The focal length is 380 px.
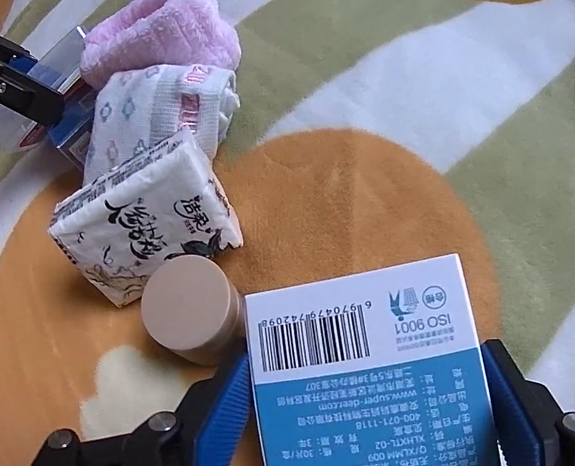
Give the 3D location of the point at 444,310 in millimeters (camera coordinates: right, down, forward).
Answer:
(42, 21, 95)

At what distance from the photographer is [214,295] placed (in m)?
0.116

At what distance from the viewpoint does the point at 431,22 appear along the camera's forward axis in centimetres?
16.4

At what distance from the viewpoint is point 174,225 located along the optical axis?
12.7cm

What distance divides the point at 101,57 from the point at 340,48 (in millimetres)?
112

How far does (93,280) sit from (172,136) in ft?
0.202

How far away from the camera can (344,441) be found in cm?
8.8

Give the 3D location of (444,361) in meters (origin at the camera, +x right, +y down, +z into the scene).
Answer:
(0.040, 0.034, 0.089)

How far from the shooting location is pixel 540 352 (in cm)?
10.1

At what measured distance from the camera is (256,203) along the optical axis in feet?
0.472

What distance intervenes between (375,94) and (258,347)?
109 millimetres

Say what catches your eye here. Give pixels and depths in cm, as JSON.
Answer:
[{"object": "tissue pack", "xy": [149, 223], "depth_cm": 12.4}, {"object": "pink sock", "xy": [162, 33], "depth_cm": 13.6}, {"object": "patterned cloth", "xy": [156, 120], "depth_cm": 13.3}, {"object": "tan jar", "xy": [188, 309], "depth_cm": 11.5}]

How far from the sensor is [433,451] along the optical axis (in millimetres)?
79

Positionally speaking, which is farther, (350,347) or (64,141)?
(64,141)

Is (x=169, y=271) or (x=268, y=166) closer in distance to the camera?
(x=169, y=271)

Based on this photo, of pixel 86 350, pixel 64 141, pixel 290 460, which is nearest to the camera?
pixel 290 460

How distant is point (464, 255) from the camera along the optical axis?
118 millimetres
